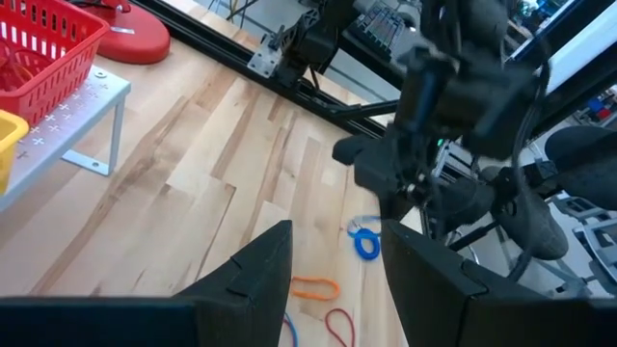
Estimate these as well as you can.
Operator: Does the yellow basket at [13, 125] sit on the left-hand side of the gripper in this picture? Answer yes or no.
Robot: yes
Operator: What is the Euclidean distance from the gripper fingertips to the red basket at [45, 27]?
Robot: about 29.8 centimetres
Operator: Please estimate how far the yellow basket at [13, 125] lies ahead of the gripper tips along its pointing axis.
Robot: about 7.0 centimetres
